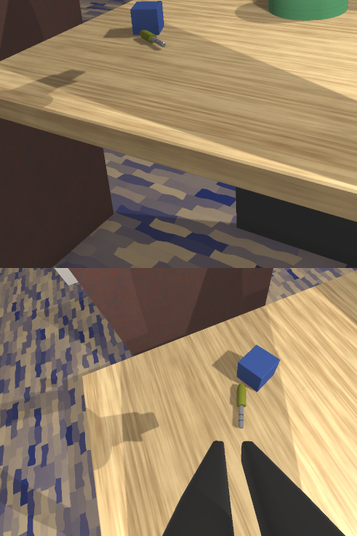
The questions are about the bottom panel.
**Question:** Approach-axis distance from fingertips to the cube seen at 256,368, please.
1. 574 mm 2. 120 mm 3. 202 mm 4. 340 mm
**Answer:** 2. 120 mm

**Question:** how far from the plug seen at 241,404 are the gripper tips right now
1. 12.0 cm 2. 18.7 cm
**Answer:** 1. 12.0 cm

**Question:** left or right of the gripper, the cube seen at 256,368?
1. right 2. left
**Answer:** 1. right

